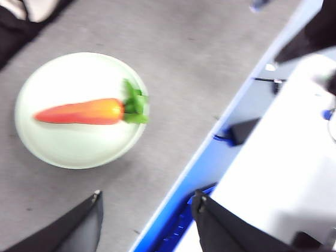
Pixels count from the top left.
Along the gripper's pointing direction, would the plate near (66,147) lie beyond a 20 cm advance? Yes
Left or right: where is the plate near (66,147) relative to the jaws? Left
